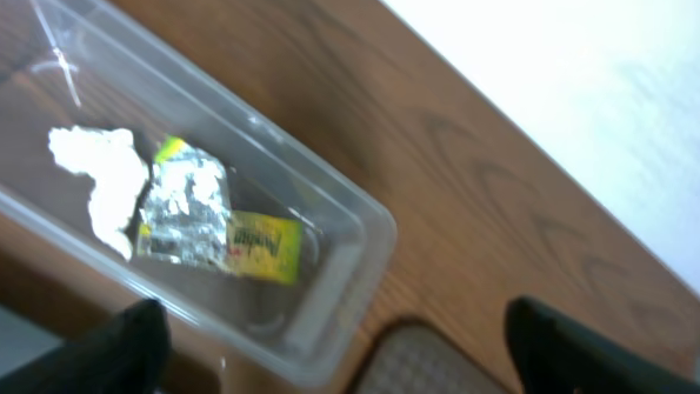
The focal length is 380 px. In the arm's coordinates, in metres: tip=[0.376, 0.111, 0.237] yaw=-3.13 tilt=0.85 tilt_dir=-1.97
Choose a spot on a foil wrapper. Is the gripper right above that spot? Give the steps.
Foil wrapper: at (185, 213)
Spot straight below the gripper: (206, 305)
Gap right in the picture ≈ -0.026 m
Gap up in the picture ≈ 0.068 m
Picture right, in the arm's axes = (cos(yaw), sin(yaw)) = (cos(-3.13), sin(-3.13)) = (-1.000, -0.012)
Picture up, in the arm's axes = (-sin(yaw), cos(yaw)) = (0.012, -1.000)
Move = gap right × picture right + gap up × picture up = -0.026 × (-1.000, -0.012) + 0.068 × (0.012, -1.000) = (0.027, -0.068) m
Target = tip + move = (0.376, 0.111) + (0.027, -0.068) = (0.403, 0.043) m
Distance to move = √(0.027² + (-0.068)²) = 0.073 m
Lined up (within 0.02 m)? 0.073 ≥ 0.02, so no
